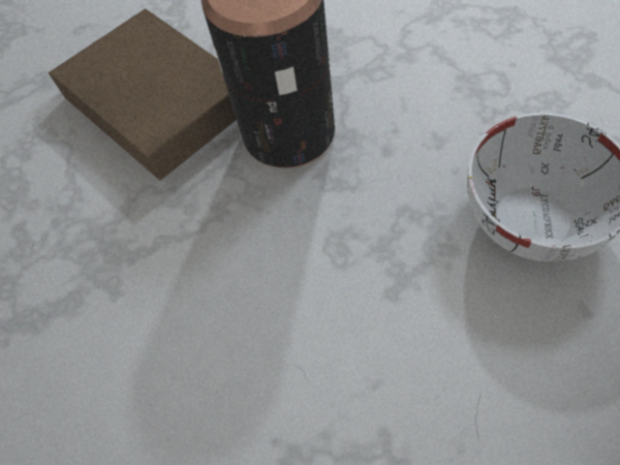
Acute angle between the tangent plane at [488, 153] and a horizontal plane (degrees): 73
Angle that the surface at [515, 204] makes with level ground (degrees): 0
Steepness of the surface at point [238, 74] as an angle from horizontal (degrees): 90
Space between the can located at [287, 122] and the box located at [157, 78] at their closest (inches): 0.2
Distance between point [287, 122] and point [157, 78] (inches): 4.7
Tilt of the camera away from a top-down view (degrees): 31
